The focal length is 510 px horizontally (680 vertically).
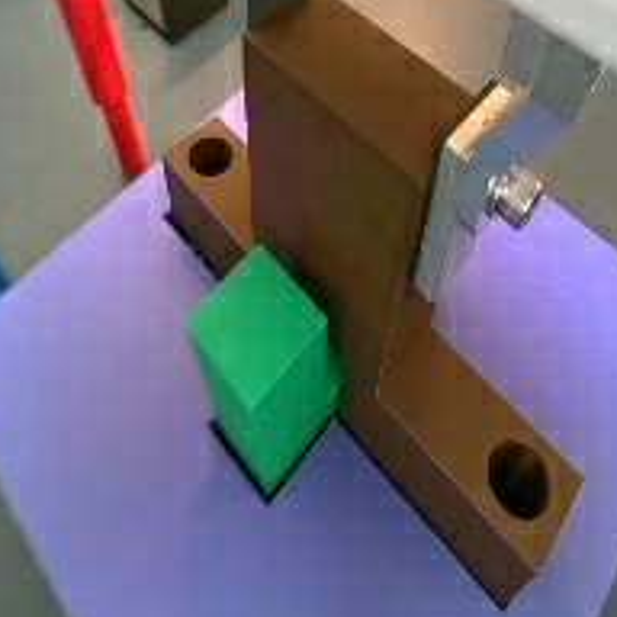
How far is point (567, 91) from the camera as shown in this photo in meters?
0.09

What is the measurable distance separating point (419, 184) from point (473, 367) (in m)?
0.10

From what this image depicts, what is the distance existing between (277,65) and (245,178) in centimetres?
8.8

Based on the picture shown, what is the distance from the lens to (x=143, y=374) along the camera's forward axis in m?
0.20

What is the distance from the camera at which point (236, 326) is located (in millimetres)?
144

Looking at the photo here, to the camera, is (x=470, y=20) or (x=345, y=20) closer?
(x=345, y=20)

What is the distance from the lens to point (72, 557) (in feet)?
0.56

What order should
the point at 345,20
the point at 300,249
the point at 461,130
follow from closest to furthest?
the point at 461,130, the point at 345,20, the point at 300,249

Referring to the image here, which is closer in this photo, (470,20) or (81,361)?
(81,361)

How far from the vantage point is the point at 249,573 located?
169 millimetres

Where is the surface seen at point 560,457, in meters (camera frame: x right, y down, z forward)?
(0.084, 0.037, 0.167)

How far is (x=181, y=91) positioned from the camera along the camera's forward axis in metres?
0.35

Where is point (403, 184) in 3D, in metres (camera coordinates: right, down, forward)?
(0.023, -0.022, 0.120)

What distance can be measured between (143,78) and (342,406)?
0.26 meters

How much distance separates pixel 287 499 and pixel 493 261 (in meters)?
0.12

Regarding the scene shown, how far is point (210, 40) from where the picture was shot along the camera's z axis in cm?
36.9

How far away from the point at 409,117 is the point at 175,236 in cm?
13.2

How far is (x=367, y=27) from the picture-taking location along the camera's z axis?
14.5 centimetres

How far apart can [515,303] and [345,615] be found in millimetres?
117

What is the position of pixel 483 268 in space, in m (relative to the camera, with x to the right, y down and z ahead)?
(0.076, -0.013, 0.218)

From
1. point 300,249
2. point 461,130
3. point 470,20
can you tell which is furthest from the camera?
point 470,20

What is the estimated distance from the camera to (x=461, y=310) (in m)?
0.21
